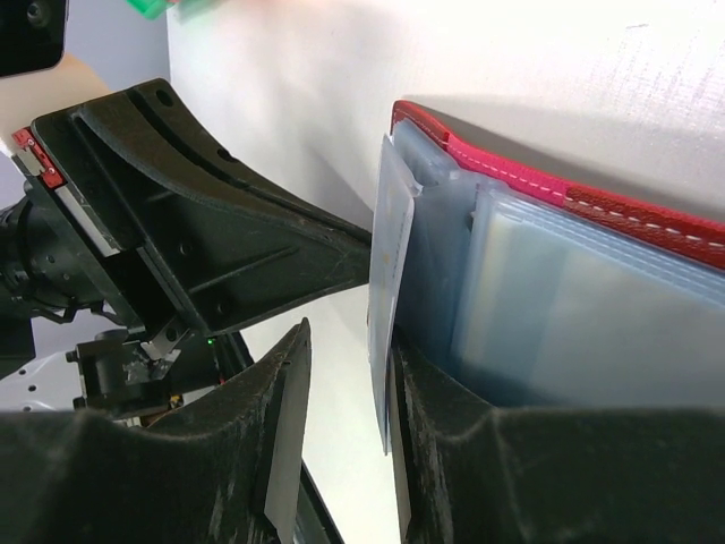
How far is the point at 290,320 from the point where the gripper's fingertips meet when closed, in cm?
16.9

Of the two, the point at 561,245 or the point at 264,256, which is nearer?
the point at 561,245

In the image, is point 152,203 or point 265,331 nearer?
point 152,203

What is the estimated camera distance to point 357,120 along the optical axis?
0.196 meters

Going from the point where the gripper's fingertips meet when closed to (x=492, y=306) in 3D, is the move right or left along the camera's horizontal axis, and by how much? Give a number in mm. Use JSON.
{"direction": "right", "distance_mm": 39}

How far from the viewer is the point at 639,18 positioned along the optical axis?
0.308 ft

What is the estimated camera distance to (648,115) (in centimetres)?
9.6

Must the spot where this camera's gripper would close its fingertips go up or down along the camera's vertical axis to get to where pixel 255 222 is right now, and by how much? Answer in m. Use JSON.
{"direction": "up", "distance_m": 0.039}

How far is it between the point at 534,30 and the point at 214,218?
0.124m

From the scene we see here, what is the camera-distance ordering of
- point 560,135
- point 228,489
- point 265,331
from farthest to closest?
1. point 265,331
2. point 560,135
3. point 228,489

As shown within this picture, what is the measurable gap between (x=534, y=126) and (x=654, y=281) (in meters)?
0.054

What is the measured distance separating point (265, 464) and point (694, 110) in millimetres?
108

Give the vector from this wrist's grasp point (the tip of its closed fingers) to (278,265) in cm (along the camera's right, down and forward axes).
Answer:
(-2.9, -2.3, 3.1)

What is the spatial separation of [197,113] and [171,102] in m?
0.295

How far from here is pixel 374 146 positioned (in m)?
0.187

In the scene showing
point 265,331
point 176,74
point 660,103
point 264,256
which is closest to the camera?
point 660,103

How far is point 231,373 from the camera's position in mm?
474

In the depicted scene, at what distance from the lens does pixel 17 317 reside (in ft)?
0.716

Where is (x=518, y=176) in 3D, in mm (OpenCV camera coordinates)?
(38, -24, 110)

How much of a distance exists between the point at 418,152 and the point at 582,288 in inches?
2.46

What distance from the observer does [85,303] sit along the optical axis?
20.2 cm

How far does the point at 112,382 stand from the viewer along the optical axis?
1.405 ft

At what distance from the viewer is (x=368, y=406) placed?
23.1 cm

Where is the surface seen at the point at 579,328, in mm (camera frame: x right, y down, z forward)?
(50, 12, 103)

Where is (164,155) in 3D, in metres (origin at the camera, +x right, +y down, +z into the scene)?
(-0.073, -0.043, 0.162)

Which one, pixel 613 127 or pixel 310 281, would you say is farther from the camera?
pixel 310 281

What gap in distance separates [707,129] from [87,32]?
637mm
